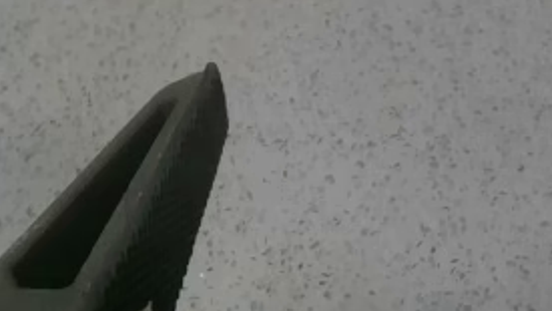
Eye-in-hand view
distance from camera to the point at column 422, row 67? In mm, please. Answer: 365 mm
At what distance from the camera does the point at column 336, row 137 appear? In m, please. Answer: 0.338 m
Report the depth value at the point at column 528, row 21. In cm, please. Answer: 38.1 cm
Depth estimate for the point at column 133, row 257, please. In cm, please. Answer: 8.8 cm
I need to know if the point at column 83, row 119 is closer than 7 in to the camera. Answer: No
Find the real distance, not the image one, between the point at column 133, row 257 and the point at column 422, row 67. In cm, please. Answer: 30.1 cm
